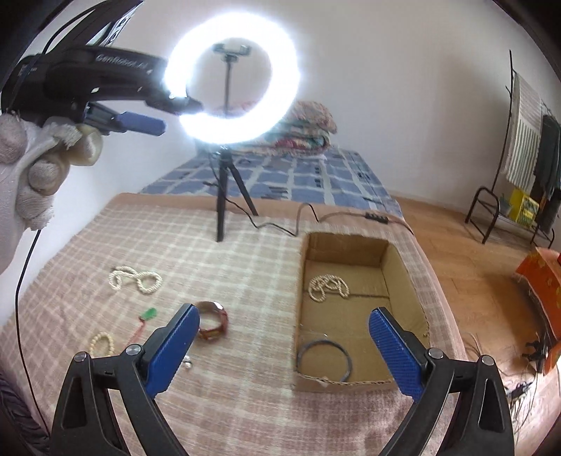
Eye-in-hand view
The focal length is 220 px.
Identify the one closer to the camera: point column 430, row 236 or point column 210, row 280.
Point column 210, row 280
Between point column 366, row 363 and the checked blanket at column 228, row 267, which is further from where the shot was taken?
The checked blanket at column 228, row 267
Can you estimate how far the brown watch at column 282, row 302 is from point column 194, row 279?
I can't see the brown watch here.
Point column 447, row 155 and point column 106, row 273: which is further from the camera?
Point column 447, row 155
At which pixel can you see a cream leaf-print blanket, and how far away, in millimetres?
I can't spot any cream leaf-print blanket.
